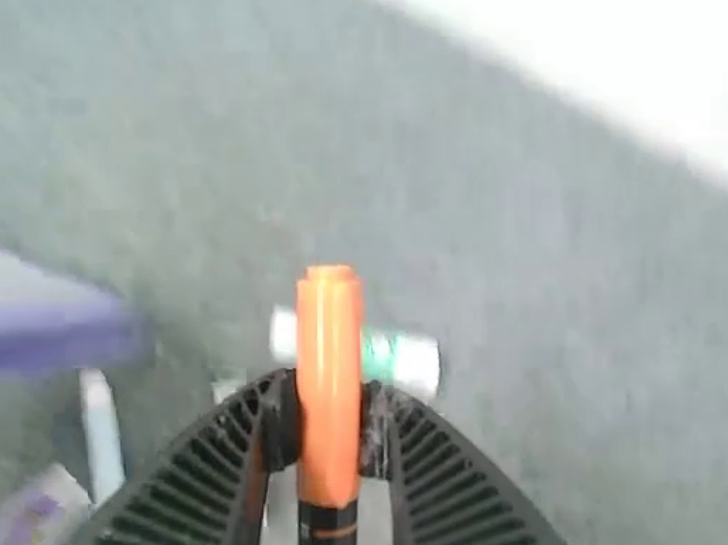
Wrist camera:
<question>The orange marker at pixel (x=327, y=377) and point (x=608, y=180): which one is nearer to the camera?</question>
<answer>orange marker at pixel (x=327, y=377)</answer>
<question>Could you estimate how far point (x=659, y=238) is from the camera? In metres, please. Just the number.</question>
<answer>0.401</answer>
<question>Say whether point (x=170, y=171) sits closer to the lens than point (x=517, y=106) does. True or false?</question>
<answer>True.</answer>
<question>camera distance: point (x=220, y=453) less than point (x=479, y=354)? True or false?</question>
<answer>True.</answer>
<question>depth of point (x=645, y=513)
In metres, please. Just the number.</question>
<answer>0.308</answer>
